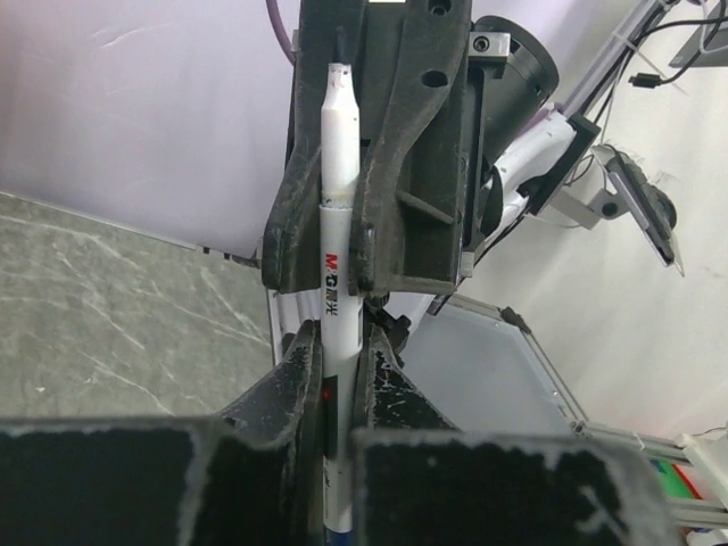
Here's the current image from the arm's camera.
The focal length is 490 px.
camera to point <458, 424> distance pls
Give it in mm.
640 millimeters
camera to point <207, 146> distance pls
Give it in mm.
632 millimeters
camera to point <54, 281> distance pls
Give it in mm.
496 millimeters
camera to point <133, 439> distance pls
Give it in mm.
34 millimeters
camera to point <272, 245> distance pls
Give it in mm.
92 millimeters
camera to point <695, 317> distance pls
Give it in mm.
1558 millimeters
